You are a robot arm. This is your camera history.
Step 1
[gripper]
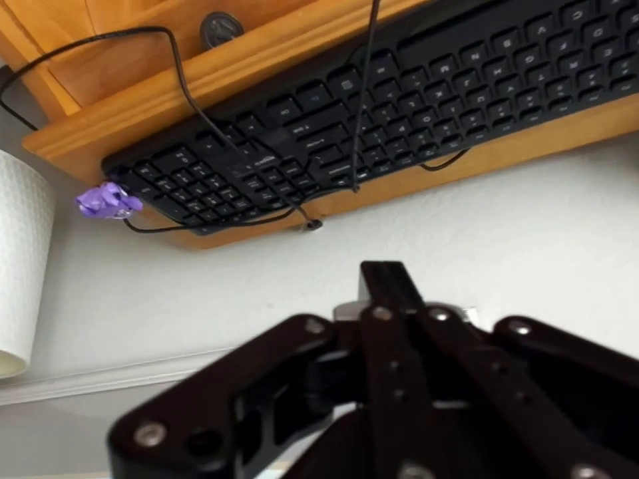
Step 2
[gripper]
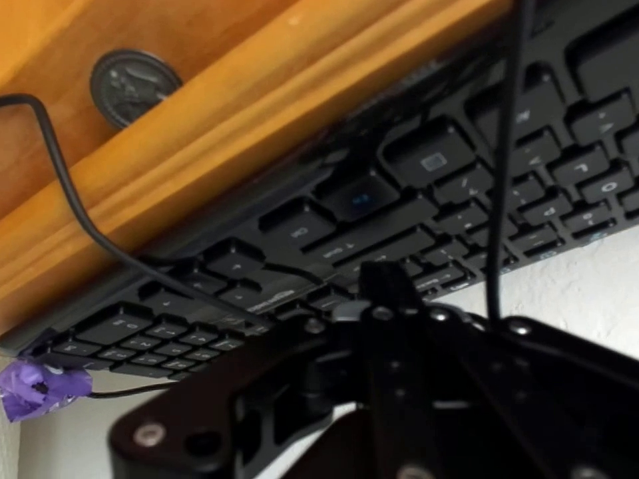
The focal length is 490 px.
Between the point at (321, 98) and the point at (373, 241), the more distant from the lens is the point at (373, 241).
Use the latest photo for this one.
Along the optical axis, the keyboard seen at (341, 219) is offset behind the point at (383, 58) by 40 millimeters.
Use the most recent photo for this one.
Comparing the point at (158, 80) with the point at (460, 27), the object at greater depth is the point at (158, 80).
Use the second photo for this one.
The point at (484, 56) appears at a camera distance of 114 millimeters.
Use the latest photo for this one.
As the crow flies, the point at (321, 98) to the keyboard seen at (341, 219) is 45 millimeters.
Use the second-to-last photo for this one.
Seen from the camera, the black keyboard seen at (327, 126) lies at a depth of 359 millimeters.
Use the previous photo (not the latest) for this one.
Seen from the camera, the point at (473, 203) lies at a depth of 504 millimeters.
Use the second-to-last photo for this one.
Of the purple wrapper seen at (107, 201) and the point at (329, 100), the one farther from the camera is the purple wrapper seen at (107, 201).
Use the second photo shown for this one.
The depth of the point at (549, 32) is 110 millimeters.
